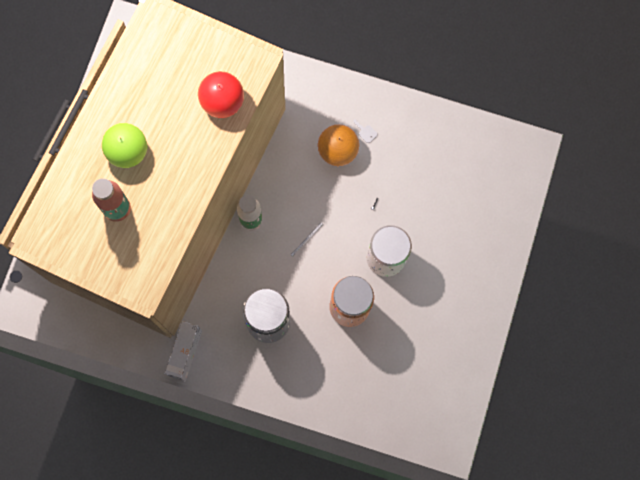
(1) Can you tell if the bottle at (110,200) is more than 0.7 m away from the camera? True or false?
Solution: true
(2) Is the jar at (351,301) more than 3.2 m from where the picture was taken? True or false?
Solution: false
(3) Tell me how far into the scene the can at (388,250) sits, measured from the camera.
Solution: 1.77 m
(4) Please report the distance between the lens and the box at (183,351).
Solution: 1.76 m
